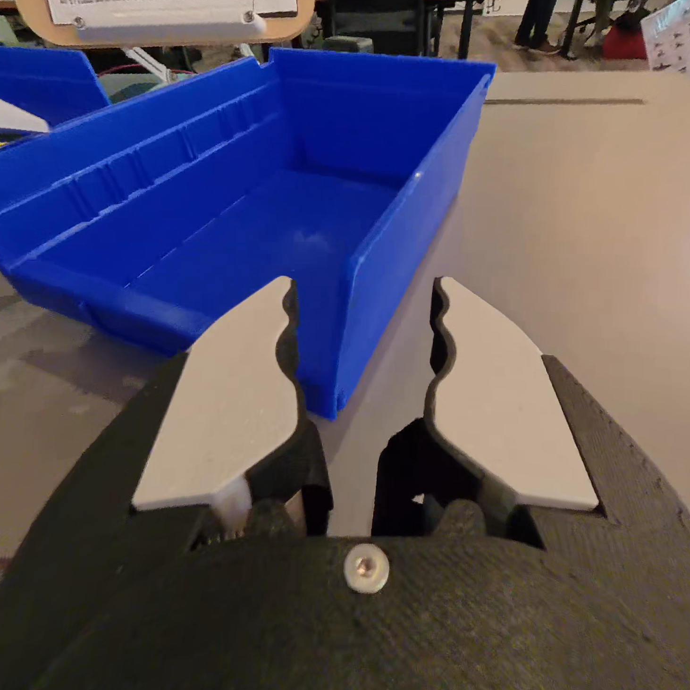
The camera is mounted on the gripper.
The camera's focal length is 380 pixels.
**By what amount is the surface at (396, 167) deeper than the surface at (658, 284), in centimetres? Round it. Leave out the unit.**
11

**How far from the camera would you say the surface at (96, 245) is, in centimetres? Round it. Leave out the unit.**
25

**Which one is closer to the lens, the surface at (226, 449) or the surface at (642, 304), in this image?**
surface at (226, 449)

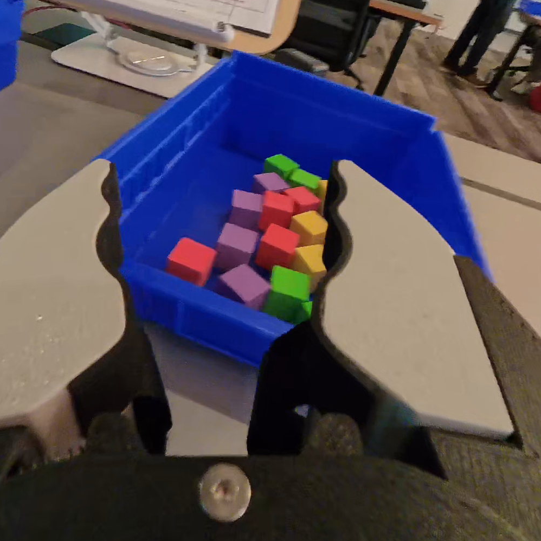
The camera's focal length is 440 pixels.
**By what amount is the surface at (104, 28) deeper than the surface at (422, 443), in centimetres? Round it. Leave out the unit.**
47

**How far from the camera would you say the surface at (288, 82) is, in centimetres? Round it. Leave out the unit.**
42

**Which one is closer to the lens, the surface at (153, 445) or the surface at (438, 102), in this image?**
surface at (153, 445)

